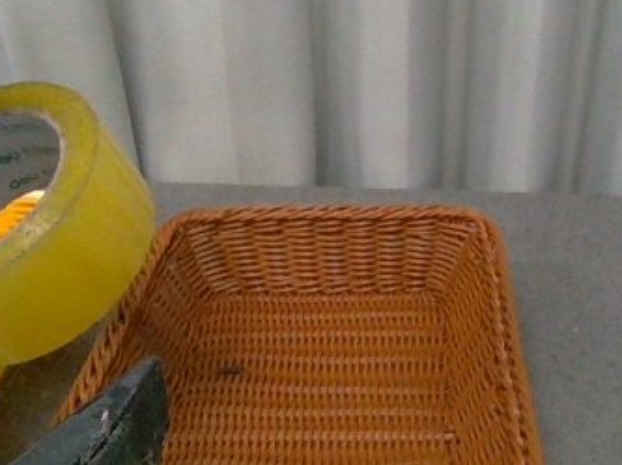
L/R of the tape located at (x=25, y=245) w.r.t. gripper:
left
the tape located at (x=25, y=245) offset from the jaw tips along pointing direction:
0.14 m
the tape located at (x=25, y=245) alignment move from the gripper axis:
left: 0.14 m and down: 0.07 m
